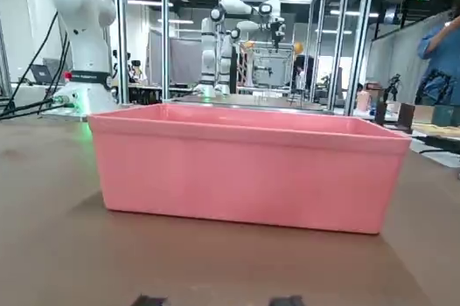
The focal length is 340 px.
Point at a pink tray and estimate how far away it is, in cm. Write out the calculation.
Location: (312, 170)
Endpoints: (95, 151), (396, 178)
Size in the image = sqrt((396 - 95)^2 + (178 - 151)^2) = 302 px
Actual size ≈ 30.0 cm
Distance from the camera = focal length * actual size / size in the image = 340 * 30.0 / 302 = 33.8 cm
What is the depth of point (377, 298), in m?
0.24
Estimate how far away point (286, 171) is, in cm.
33.0
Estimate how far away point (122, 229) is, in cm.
32.8
